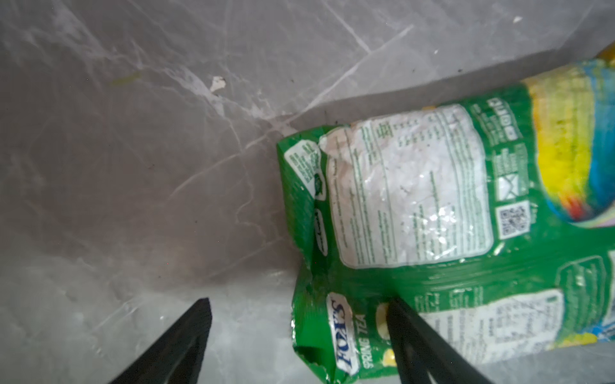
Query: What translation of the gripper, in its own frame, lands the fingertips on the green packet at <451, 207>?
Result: 0.058 meters to the right, 0.046 meters up and 0.007 meters forward
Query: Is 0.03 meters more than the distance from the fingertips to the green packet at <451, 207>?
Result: nope
